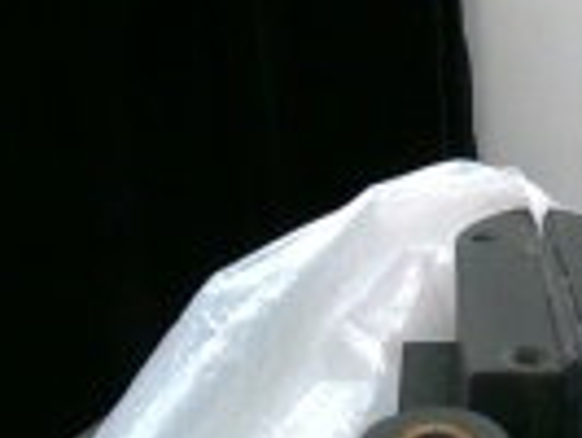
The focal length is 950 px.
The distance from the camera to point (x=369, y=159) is 64.6 in.
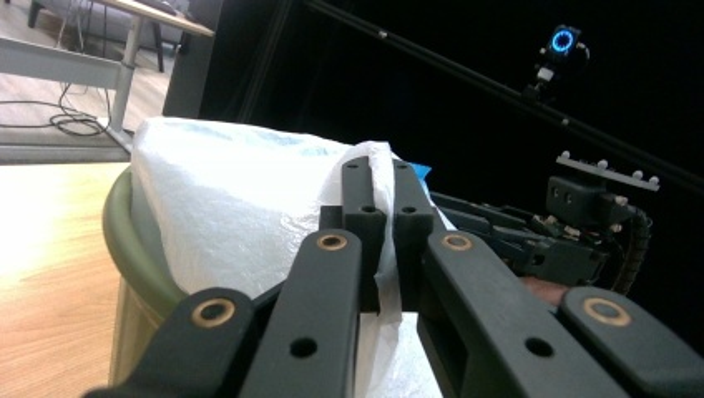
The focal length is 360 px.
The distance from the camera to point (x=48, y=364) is 10.9 in.
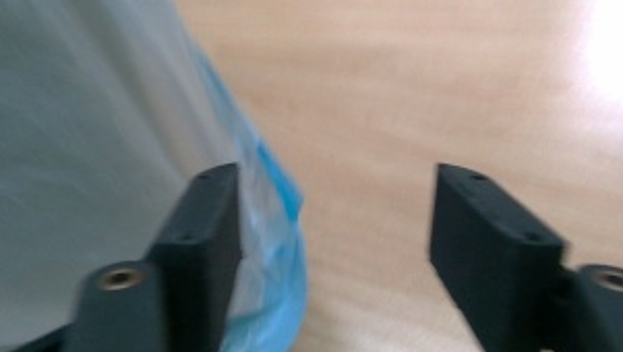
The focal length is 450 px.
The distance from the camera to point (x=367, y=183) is 9.2 in.
